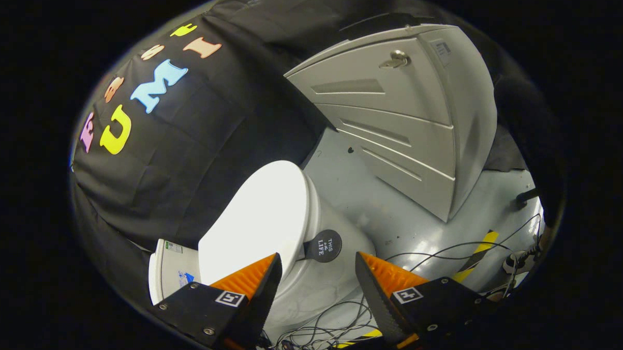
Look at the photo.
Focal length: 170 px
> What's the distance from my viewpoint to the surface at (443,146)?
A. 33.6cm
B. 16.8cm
B. 16.8cm
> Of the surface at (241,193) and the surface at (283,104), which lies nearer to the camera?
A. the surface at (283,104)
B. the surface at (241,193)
B. the surface at (241,193)
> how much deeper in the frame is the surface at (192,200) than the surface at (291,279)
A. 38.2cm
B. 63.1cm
B. 63.1cm
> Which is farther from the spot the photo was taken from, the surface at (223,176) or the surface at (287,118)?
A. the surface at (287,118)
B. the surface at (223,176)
A. the surface at (287,118)
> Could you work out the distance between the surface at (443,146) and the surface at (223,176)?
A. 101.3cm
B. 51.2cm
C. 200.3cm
A. 101.3cm
